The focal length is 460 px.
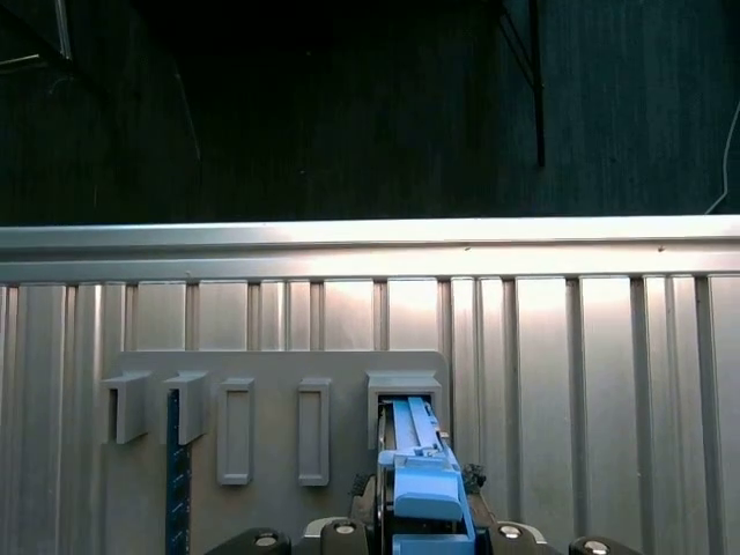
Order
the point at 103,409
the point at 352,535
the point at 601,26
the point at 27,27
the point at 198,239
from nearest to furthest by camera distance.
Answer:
1. the point at 352,535
2. the point at 103,409
3. the point at 198,239
4. the point at 27,27
5. the point at 601,26

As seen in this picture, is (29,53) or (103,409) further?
(29,53)

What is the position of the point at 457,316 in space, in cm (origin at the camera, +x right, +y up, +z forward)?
(5.4, -2.1, 28.2)

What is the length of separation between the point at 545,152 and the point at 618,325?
0.887 metres

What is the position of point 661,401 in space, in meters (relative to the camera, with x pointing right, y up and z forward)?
(0.178, -0.073, 0.277)

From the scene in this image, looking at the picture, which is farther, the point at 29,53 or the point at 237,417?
the point at 29,53

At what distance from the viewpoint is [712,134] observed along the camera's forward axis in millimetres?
1058

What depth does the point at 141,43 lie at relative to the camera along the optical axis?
1.128 meters

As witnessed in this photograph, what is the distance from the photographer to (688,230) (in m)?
0.281

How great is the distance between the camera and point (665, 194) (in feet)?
3.443

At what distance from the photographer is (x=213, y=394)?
0.894ft

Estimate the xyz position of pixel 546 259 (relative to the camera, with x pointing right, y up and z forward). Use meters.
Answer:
(0.109, 0.014, 0.284)

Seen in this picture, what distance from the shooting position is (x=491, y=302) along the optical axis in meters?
0.283

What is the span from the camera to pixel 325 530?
0.109 m

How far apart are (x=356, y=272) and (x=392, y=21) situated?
40.35 inches

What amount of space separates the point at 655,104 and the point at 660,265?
39.72 inches

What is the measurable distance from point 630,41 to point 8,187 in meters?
1.549

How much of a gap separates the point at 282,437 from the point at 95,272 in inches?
6.21

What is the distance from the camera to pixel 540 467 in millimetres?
277

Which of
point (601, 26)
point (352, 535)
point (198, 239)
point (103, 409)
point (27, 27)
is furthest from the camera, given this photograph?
point (601, 26)

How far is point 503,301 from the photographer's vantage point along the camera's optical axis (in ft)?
0.930

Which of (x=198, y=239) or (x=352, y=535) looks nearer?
(x=352, y=535)

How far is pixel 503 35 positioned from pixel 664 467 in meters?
1.080
